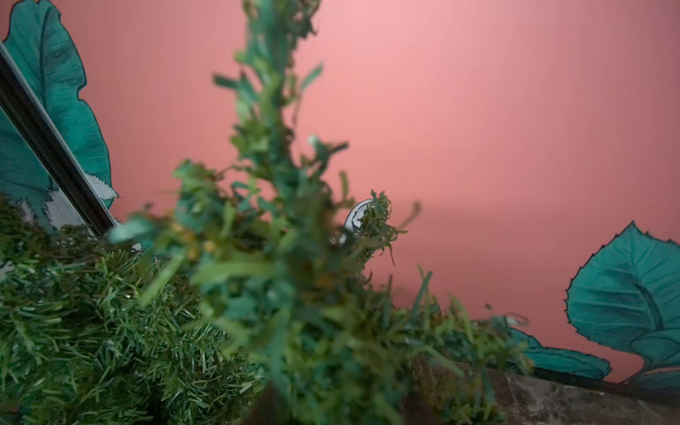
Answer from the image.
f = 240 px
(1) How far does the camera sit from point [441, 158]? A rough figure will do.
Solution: 31 centimetres
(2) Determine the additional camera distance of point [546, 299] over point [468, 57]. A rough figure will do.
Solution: 11 centimetres
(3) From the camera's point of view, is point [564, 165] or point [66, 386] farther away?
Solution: Point [564, 165]
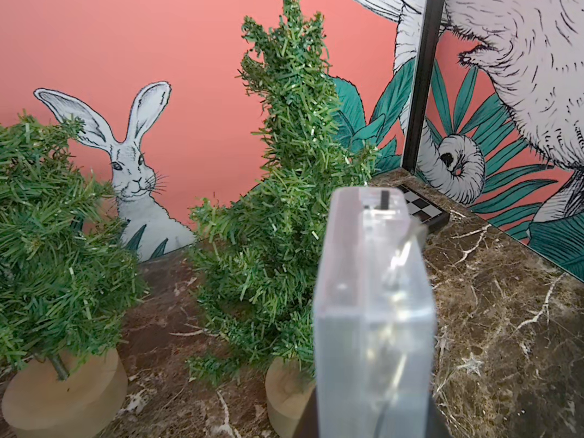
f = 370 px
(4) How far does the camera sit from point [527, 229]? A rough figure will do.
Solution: 75 centimetres
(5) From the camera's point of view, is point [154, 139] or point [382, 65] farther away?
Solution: Point [382, 65]
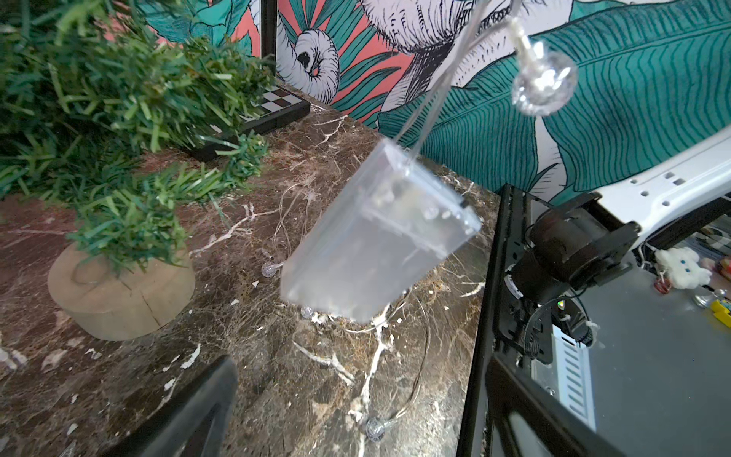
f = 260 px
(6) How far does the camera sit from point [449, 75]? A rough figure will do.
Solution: 55 centimetres
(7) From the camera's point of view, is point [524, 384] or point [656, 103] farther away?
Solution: Point [656, 103]
